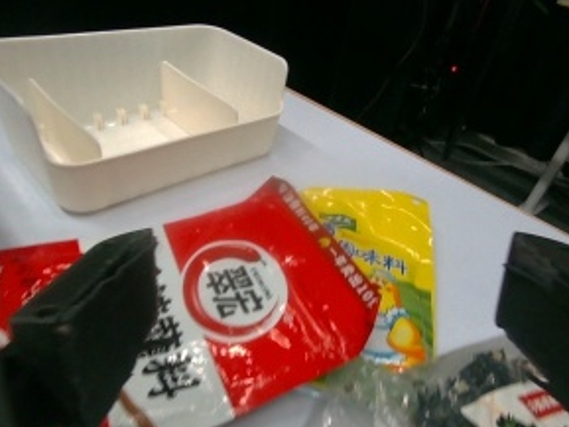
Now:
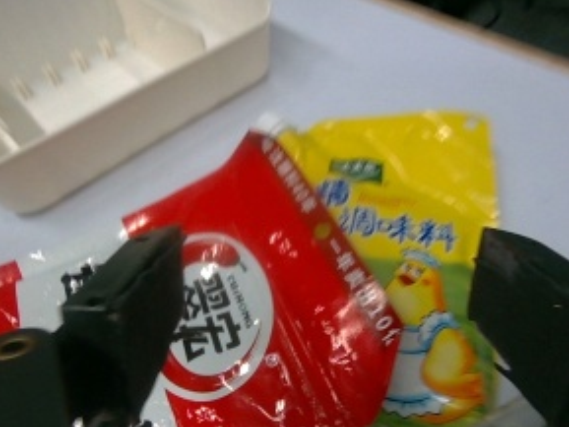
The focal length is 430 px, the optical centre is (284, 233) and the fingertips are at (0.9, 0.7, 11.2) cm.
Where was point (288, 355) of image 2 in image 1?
[298, 318]
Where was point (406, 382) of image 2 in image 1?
[377, 343]
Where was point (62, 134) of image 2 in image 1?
[132, 155]
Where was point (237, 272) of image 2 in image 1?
[258, 266]
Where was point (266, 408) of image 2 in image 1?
[282, 349]
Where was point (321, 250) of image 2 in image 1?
[324, 255]
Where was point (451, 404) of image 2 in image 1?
[406, 360]
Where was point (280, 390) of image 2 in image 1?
[293, 337]
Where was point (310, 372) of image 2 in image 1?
[315, 327]
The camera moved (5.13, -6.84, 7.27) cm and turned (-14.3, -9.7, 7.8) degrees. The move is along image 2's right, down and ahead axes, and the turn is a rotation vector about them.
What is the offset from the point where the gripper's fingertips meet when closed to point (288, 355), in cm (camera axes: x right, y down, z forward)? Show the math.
Same point in image 1: (298, 318)
Lens distortion: small
With the camera's turn undone = (298, 318) rotated by (14.3, 9.7, -7.8) degrees = (375, 203)
Shift in y = 203 - 355 = -152 px
Pixels from centre = 203 - 233 = -30 px
Depth = (focal length * move down - pixels from centre * move ahead) / shift = (430 * (-6.84) - (-30) * 7.27) / (-152) = (-2941.2 - (-218.1)) / (-152) = -2723.1 / (-152) = 17.9 cm
Right of the camera = (x - centre x) * depth / focal length = (288 - 284) * 17.9 / 430 = 0.2 cm
Down from the camera = (y - centre y) * depth / focal length = (355 - 233) * 17.9 / 430 = 5.1 cm
Offset = (right, down, depth) - fingertips = (0.2, 5.1, 17.9) - (0.9, 0.7, 11.2) = (-0.7, 4.4, 6.7) cm
Would the fingertips close on that exact spot? no
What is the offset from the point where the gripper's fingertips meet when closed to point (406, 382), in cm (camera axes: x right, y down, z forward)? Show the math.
Same point in image 1: (377, 343)
Lens distortion: small
With the camera's turn undone = (377, 343) rotated by (14.3, 9.7, -7.8) degrees = (460, 217)
Shift in y = 217 - 382 = -165 px
Pixels from centre = 217 - 233 = -16 px
Depth = (focal length * move down - pixels from centre * move ahead) / shift = (430 * (-6.84) - (-16) * 7.27) / (-165) = (-2941.2 - (-116.32)) / (-165) = -2824.88 / (-165) = 17.1 cm
Right of the camera = (x - centre x) * depth / focal length = (406 - 284) * 17.1 / 430 = 4.9 cm
Down from the camera = (y - centre y) * depth / focal length = (382 - 233) * 17.1 / 430 = 5.9 cm
Offset = (right, down, depth) - fingertips = (4.9, 5.9, 17.1) - (0.9, 0.7, 11.2) = (4.0, 5.2, 5.9) cm
Would the fingertips close on that exact spot? no
